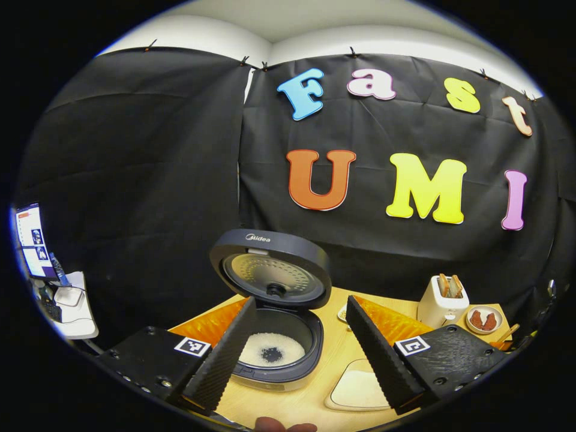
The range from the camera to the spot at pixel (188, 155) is 746 mm.
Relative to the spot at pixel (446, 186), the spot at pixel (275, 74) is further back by 236 mm.
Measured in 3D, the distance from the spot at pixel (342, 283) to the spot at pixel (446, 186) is 660 mm.
